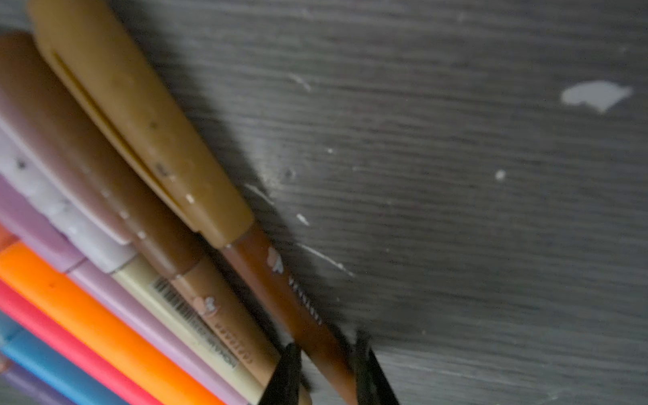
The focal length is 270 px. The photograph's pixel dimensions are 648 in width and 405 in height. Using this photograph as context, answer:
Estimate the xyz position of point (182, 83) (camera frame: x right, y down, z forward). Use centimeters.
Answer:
(-3.3, -2.6, 6.4)

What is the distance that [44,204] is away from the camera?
70mm

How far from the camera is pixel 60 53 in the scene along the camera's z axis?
53mm

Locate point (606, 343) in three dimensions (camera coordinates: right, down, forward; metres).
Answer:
(0.092, 0.043, 0.086)

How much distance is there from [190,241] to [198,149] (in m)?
0.027

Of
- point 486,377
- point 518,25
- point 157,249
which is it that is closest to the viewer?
point 518,25

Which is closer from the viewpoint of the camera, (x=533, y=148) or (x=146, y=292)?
(x=533, y=148)

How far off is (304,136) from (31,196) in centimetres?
6.9

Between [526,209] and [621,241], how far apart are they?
0.090ft

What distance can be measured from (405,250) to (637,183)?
0.184 ft

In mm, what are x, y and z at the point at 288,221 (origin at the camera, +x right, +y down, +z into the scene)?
(-10, 5, 78)

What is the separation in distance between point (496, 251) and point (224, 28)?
86 millimetres

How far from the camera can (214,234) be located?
2.68 inches

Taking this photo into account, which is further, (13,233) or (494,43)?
(13,233)

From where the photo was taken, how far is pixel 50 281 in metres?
0.083

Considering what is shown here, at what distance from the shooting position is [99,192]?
2.64 inches

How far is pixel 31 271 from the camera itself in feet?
0.267

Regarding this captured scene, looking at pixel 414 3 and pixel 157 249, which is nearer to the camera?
pixel 414 3

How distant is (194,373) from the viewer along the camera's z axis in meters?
0.102

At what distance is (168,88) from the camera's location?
65 millimetres

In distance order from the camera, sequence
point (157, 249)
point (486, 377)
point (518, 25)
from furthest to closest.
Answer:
point (486, 377) > point (157, 249) > point (518, 25)

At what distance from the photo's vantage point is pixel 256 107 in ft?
0.212
